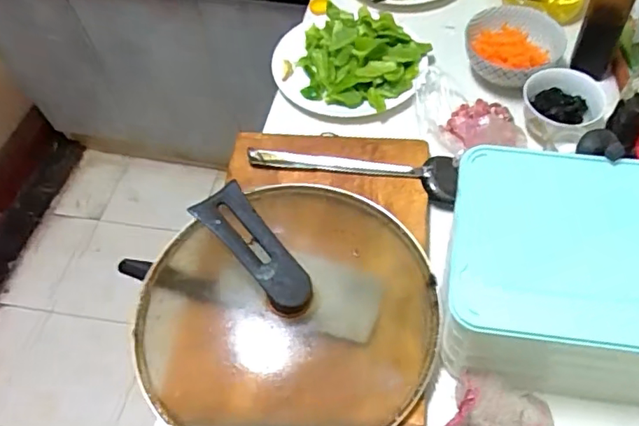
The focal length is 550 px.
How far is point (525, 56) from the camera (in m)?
0.858
